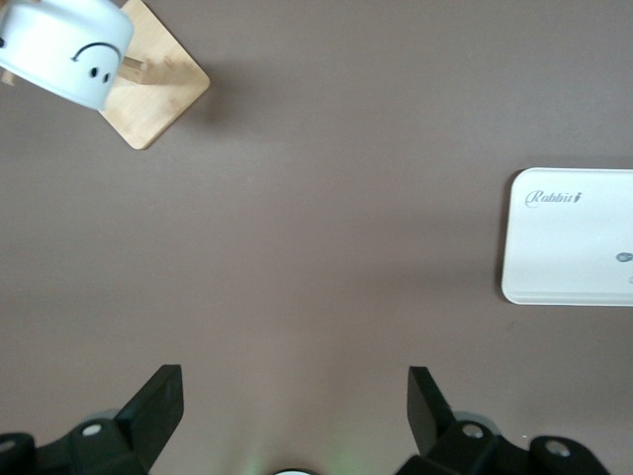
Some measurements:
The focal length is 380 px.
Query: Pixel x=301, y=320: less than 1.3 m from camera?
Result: Yes.
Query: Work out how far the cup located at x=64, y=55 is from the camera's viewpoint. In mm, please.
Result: 305 mm.
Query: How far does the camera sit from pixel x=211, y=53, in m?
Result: 0.575 m.
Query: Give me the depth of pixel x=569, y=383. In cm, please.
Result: 66.1 cm.
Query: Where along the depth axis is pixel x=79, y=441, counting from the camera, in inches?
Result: 3.9 in.
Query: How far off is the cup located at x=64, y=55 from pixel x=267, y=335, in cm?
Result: 47.8 cm.
